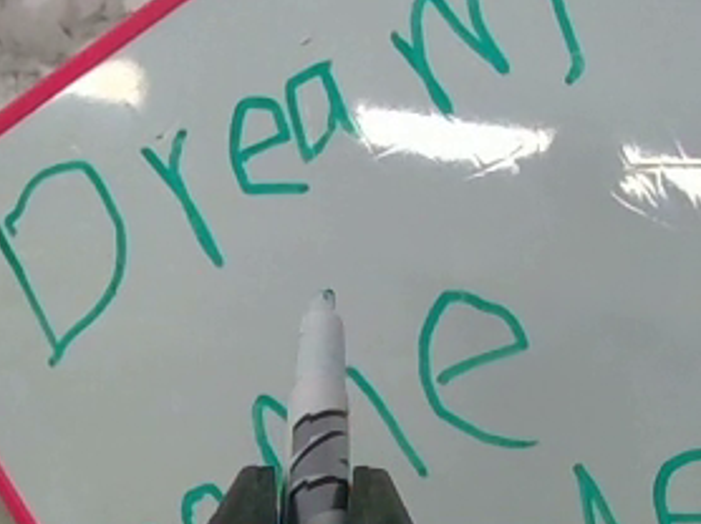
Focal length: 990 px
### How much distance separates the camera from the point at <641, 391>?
10.7in

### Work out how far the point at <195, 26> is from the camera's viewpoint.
11.5in

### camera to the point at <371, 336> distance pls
11.1in

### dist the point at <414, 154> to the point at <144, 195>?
3.2in

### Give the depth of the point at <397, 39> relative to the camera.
11.0in

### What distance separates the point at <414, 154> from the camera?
11.0in

